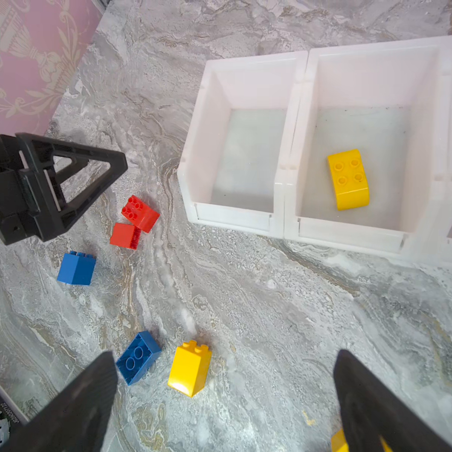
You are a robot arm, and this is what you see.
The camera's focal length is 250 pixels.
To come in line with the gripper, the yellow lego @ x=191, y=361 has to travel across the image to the right.
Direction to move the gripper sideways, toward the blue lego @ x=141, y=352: left.
